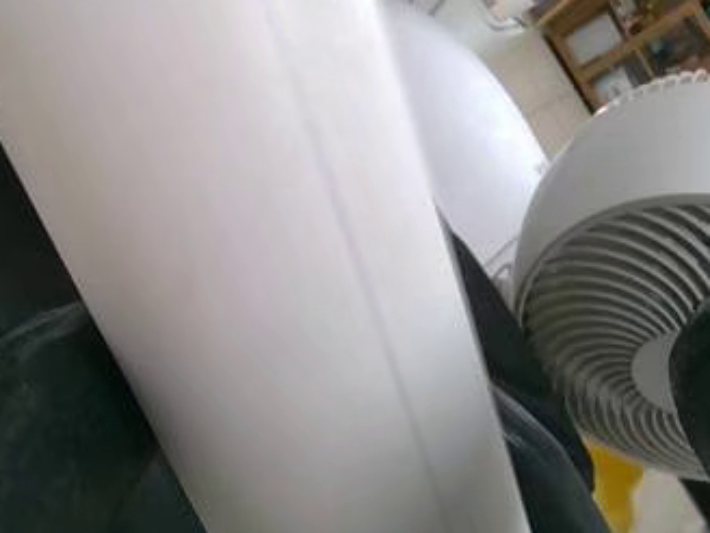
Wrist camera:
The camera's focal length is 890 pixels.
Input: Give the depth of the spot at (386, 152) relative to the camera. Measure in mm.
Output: approx. 76 mm
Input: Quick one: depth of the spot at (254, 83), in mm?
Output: approx. 69 mm
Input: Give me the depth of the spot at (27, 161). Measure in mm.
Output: approx. 75 mm
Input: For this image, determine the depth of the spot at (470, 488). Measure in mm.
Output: approx. 88 mm
